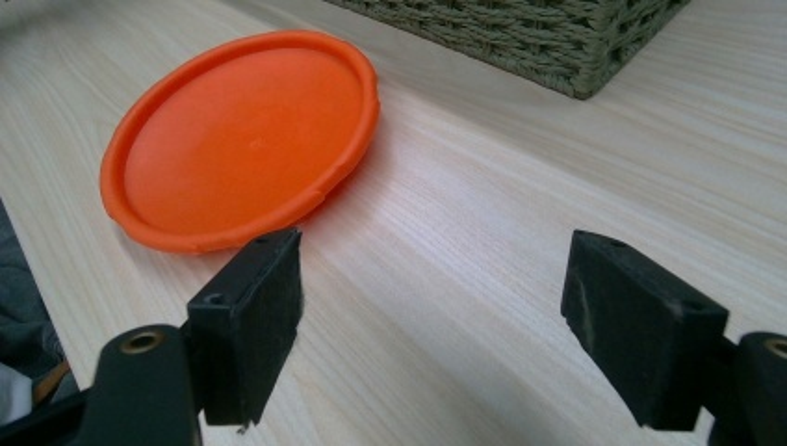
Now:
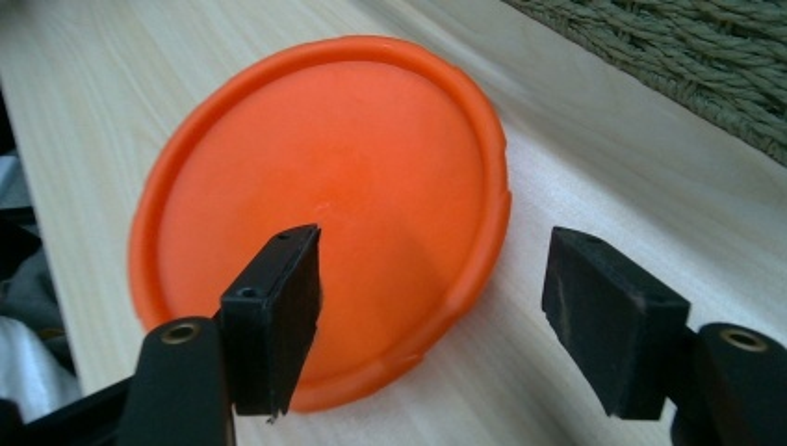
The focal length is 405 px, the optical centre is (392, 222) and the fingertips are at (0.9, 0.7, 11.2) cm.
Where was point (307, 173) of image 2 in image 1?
[242, 123]
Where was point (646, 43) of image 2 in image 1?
[460, 26]
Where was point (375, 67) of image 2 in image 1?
[291, 51]
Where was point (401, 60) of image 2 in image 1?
[310, 44]
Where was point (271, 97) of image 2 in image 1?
[210, 78]
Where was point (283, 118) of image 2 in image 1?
[219, 91]
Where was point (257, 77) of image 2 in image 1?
[197, 64]
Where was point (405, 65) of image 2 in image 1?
[312, 48]
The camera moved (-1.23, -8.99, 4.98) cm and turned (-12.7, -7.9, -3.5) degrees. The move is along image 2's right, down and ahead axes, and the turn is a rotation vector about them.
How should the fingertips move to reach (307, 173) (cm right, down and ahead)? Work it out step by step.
Match in image 1: (242, 123)
Lens distortion: small
Without the rotation = (242, 123) rotated by (12.7, 7.9, 3.5) degrees = (302, 19)
Parallax in y = 19 − 173 = -154 px
Pixels from centre = 19 − 222 = -203 px
Depth = (focal length × move down − pixels from centre × move ahead) ÷ parallax = (405 × (-8.99) − (-203) × 4.98) ÷ (-154) = (-3640.95 − (-1010.94)) ÷ (-154) = -2630.01 ÷ (-154) = 17.1 cm
Right of the camera = (x − centre x) × depth ÷ focal length = (307 − 392) × 17.1 ÷ 405 = -3.6 cm
Down from the camera = (y − centre y) × depth ÷ focal length = (173 − 222) × 17.1 ÷ 405 = -2.1 cm
From the fingertips = (right, down, depth) − fingertips = (-3.6, -2.1, 17.1) − (0.9, 0.7, 11.2) = (-4.5, -2.8, 5.9) cm
If I closed now, would that point be between the fingertips? no
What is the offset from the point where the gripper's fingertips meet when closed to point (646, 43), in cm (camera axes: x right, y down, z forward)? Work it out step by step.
Match in image 1: (460, 26)
Lens distortion: small
Without the rotation = (460, 26) rotated by (12.7, 7.9, 3.5) degrees = (552, -104)
Parallax in y = -104 − 43 = -147 px
Pixels from centre = -104 − 222 = -326 px
Depth = (focal length × move down − pixels from centre × move ahead) ÷ parallax = (405 × (-8.99) − (-326) × 4.98) ÷ (-147) = (-3640.95 − (-1623.48)) ÷ (-147) = -2017.47 ÷ (-147) = 13.7 cm
Right of the camera = (x − centre x) × depth ÷ focal length = (646 − 392) × 13.7 ÷ 405 = 8.6 cm
Down from the camera = (y − centre y) × depth ÷ focal length = (43 − 222) × 13.7 ÷ 405 = -6.1 cm
From the fingertips = (right, down, depth) − fingertips = (8.6, -6.1, 13.7) − (0.9, 0.7, 11.2) = (7.7, -6.8, 2.5) cm
If I closed now, would that point be between the fingertips? no
